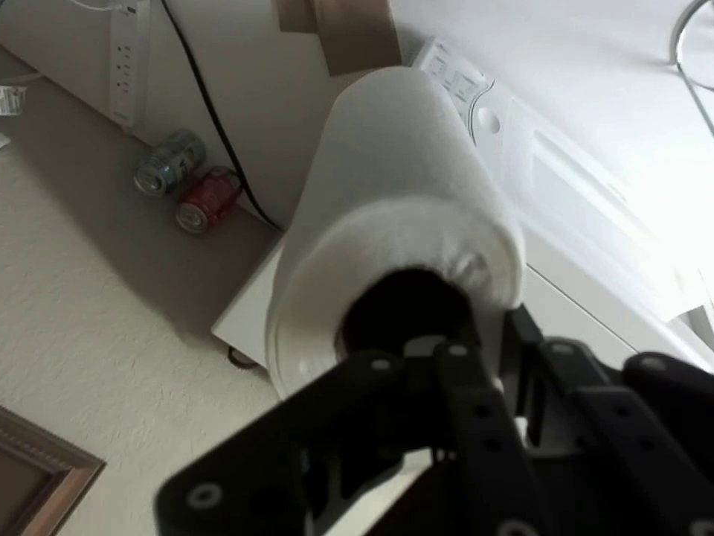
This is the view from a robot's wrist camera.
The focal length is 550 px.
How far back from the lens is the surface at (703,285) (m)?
0.731 m
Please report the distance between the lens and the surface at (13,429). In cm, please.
57.7 cm
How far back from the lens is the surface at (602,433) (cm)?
9.0 cm
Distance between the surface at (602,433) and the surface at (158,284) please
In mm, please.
763 mm
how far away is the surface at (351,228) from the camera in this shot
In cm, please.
14.8 cm
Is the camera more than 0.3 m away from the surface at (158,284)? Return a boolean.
True
